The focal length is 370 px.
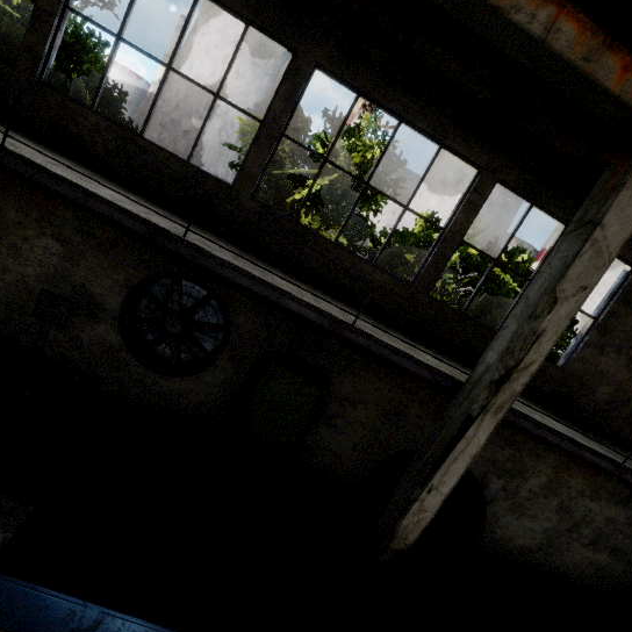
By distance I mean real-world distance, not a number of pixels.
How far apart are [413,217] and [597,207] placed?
78658 mm

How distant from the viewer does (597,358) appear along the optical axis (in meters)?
8.72

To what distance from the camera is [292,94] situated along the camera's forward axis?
6.73m

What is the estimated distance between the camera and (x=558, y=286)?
4.91 metres

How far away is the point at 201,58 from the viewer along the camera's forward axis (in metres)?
64.4

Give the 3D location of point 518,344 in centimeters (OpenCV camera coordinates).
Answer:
(267, 38, 511)

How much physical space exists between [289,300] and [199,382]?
12.3ft

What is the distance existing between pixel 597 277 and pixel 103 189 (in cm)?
666

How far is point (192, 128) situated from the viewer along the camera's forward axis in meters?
63.5

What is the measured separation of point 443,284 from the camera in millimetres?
18864

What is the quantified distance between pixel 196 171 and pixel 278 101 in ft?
6.34

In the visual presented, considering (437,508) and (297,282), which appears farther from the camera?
(297,282)

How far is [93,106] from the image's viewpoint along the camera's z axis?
253 inches

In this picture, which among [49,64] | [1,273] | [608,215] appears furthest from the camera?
[1,273]

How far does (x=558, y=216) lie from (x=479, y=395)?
193 inches

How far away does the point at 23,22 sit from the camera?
11.0 metres

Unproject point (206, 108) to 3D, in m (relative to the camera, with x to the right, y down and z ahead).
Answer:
(-19.31, -36.11, 64.09)

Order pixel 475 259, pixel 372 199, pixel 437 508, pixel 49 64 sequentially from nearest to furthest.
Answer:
1. pixel 437 508
2. pixel 49 64
3. pixel 372 199
4. pixel 475 259

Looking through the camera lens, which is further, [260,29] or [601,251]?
[260,29]

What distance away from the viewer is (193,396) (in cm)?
783

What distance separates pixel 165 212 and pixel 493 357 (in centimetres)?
578

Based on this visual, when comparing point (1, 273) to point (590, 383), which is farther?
point (590, 383)

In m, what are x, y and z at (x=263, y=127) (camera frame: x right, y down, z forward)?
(-0.99, -3.45, 6.79)
